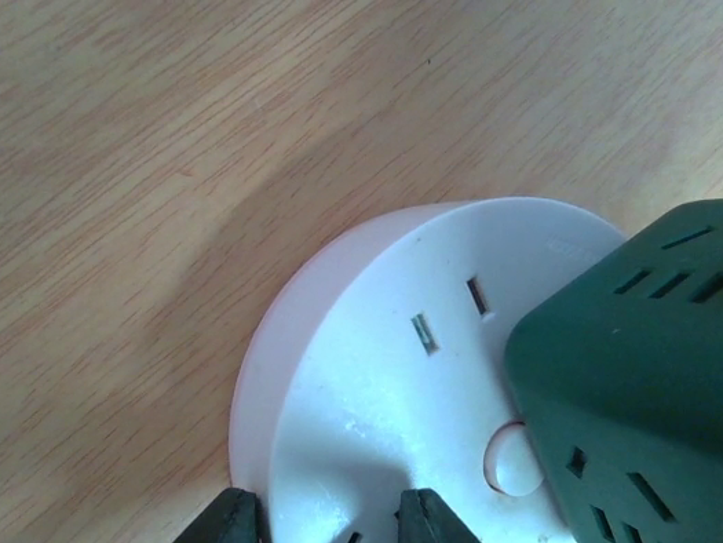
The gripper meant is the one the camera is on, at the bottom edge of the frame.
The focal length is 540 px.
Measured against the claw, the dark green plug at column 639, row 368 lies right.
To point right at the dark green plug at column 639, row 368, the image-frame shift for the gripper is up.
